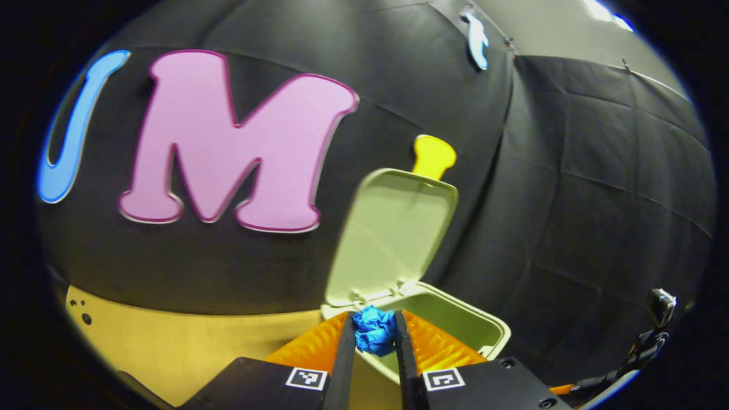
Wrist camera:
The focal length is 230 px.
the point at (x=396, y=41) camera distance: 0.348 meters
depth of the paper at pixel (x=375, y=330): 0.116 meters
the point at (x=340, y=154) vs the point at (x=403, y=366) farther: the point at (x=340, y=154)
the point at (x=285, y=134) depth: 0.330 meters
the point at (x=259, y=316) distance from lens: 0.483 meters
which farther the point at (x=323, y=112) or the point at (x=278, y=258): the point at (x=278, y=258)
